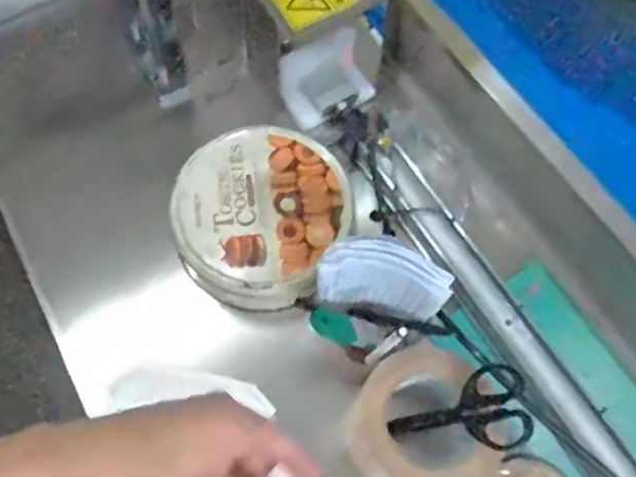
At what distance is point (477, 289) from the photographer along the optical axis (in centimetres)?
68.4

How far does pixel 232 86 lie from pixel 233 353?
1.298 feet

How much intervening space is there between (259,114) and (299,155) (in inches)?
7.58

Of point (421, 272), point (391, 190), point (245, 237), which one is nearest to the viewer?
point (421, 272)

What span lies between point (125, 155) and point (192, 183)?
210mm

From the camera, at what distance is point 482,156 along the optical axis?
2.588ft

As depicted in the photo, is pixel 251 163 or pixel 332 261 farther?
pixel 251 163

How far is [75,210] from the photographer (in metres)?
0.844

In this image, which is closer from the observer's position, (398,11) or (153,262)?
(398,11)

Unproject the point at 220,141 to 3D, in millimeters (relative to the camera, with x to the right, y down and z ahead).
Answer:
(-105, -104, 697)

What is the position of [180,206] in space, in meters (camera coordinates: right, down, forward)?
(-0.138, -0.032, 0.652)

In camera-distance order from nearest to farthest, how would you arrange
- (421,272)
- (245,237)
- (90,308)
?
(421,272), (245,237), (90,308)

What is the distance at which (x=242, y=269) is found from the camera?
2.117 ft

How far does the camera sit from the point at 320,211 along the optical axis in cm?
68.1

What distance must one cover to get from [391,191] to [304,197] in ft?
0.334

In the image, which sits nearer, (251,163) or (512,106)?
(251,163)

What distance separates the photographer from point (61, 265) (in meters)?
0.871

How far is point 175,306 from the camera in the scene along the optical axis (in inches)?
36.70

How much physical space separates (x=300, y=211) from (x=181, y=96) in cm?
25.4

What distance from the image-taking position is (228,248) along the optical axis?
0.650 m

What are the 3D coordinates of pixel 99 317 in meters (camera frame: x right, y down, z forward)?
(-0.312, 0.113, 0.918)

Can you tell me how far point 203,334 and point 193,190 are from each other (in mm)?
354

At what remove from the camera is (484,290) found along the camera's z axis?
68.0 cm
